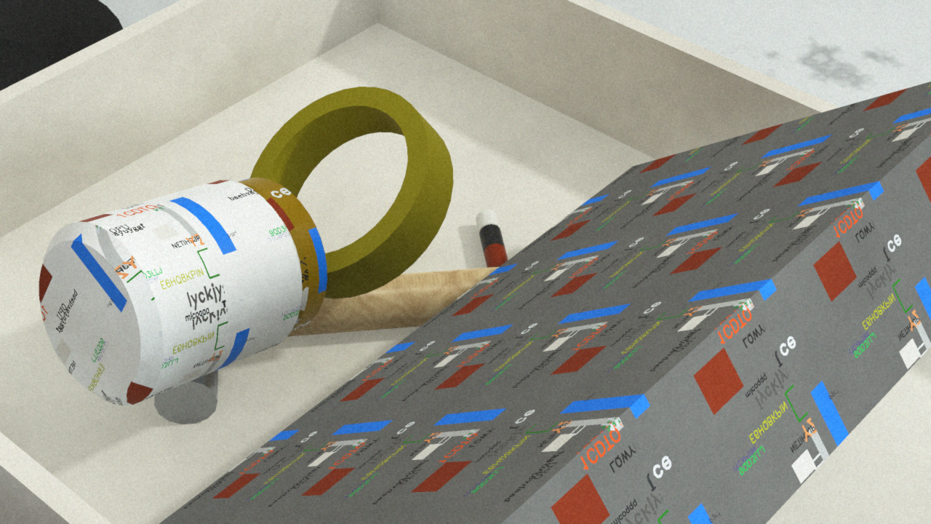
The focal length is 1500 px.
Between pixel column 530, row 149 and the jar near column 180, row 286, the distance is 28.5 cm.
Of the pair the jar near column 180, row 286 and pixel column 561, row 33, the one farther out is pixel column 561, row 33.
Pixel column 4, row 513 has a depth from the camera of 56.7 cm.
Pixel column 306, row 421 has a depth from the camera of 58.0 cm.
